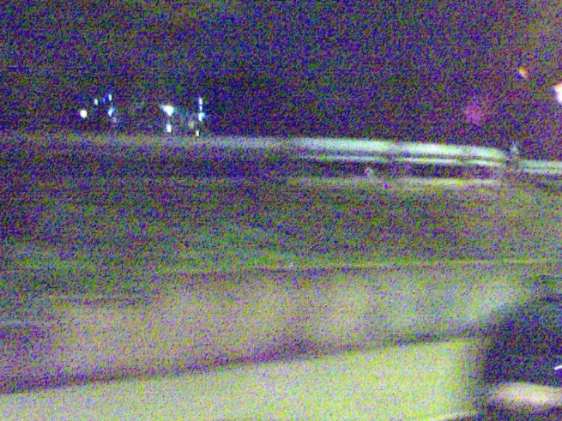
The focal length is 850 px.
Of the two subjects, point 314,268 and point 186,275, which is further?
point 314,268

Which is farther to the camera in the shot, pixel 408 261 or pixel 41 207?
pixel 408 261

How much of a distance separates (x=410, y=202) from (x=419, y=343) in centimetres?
302

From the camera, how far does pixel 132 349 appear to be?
7656 mm

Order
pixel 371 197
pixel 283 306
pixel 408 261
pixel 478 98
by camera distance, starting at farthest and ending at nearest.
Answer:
pixel 478 98 → pixel 371 197 → pixel 408 261 → pixel 283 306

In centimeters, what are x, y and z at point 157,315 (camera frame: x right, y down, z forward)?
(-112, 92, 783)

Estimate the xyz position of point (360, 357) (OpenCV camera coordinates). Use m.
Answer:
(0.83, 1.46, 8.75)

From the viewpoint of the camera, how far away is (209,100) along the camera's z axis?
78299 millimetres

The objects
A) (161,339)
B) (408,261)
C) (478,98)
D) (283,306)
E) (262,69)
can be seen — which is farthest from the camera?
(262,69)

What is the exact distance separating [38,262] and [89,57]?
3.46 meters

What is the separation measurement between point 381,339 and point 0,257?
4.16m

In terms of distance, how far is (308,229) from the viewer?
34.1 ft

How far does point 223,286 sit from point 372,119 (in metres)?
64.9

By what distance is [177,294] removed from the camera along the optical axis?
7955mm

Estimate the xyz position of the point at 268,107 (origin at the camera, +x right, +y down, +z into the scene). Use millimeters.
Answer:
(-958, -8557, 73736)

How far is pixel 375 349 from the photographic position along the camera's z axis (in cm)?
921

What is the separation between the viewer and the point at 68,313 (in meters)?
7.27

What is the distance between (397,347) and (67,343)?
12.4ft

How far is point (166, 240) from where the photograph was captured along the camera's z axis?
9.16 m

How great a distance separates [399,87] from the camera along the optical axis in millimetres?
71222

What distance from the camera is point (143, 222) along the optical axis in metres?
9.41

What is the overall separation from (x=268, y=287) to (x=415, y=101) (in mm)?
61642
